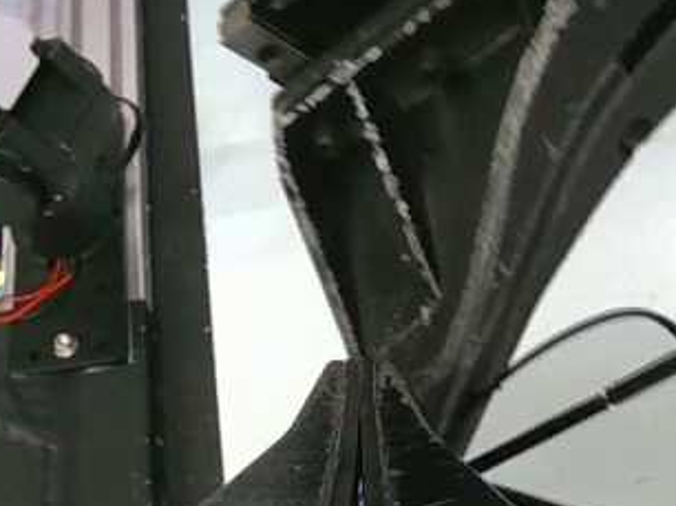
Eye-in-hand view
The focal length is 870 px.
foreground pick, pixel x=297, y=27 vs pixel x=652, y=279:
pixel x=297, y=27
pixel x=524, y=294 observed depth:
17.6 cm
Distance (pixel x=451, y=133, pixel x=173, y=378):
39.0 cm
pixel x=619, y=253 z-depth:
55.1 cm
closest to lens, pixel x=451, y=133 or pixel x=173, y=378:
pixel x=451, y=133
depth at pixel x=3, y=62:
44.0 cm
